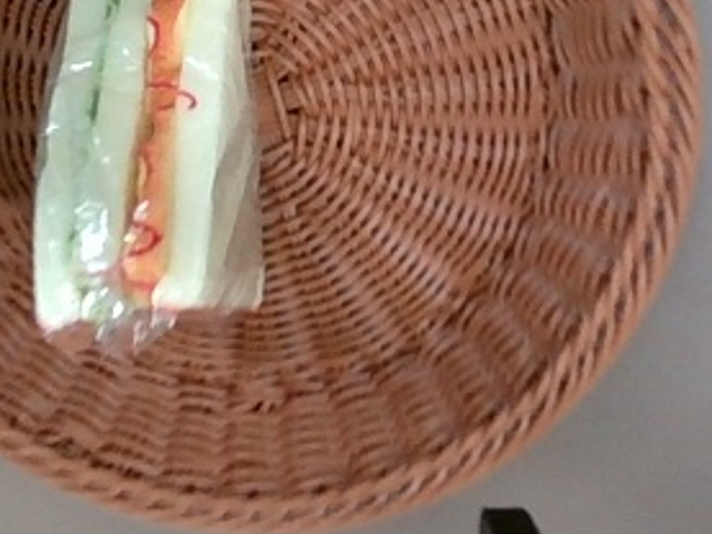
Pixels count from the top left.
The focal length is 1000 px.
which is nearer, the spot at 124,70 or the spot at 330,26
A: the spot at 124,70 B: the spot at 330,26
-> A
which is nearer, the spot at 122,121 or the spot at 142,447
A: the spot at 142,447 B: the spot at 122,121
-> B
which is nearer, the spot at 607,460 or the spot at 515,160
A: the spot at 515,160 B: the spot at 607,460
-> A
